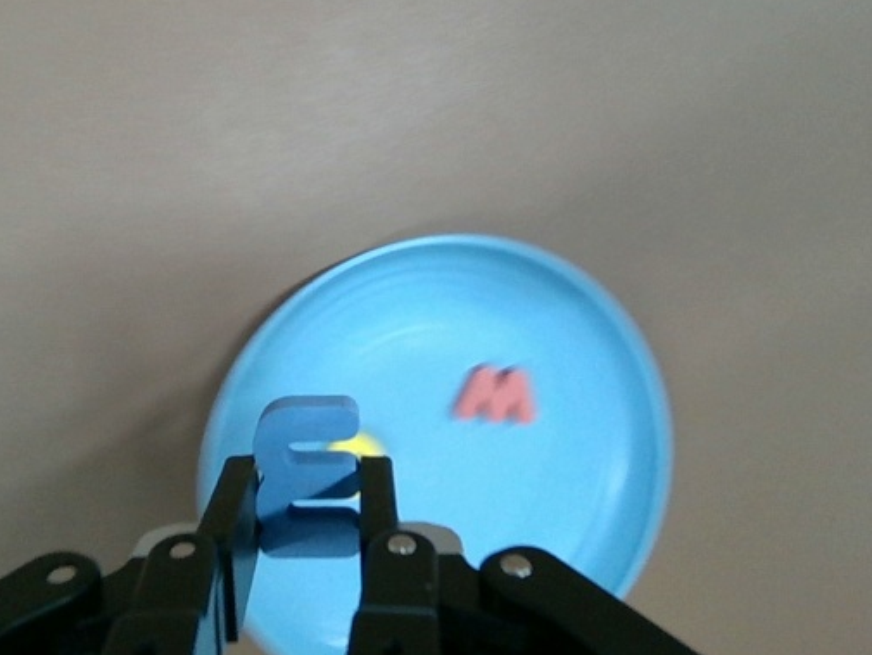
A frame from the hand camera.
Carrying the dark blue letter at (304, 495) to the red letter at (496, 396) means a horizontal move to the right in the frame.
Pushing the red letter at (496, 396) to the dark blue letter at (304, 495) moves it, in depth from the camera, closer
